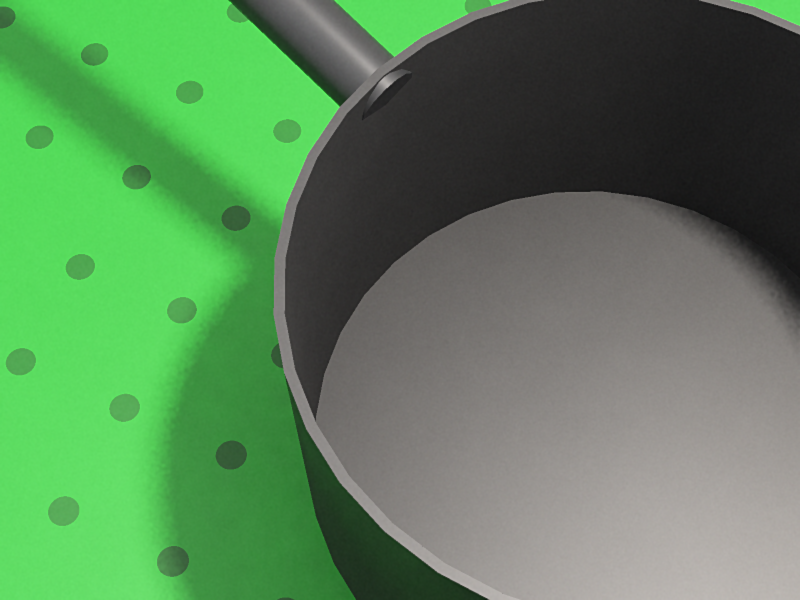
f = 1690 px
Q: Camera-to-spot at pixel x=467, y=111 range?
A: 54 centimeters.
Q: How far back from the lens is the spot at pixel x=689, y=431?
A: 56 centimeters.
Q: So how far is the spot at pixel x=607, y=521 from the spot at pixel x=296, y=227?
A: 15 centimeters.
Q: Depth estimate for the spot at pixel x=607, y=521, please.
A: 55 centimeters.
